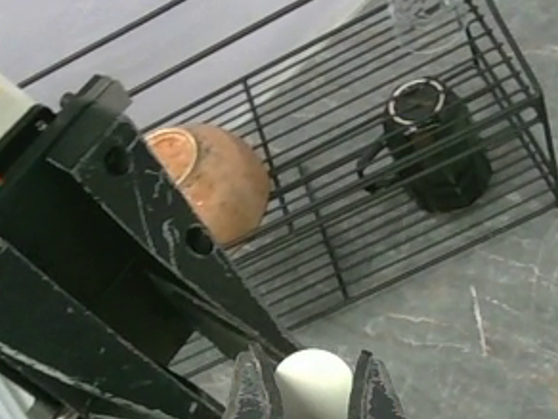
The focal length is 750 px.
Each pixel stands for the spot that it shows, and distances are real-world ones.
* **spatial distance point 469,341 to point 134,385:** 47.9 centimeters
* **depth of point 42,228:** 20.3 centimeters
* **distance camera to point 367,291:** 69.7 centimeters
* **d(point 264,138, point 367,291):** 23.3 centimeters
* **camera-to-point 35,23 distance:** 75.3 centimeters
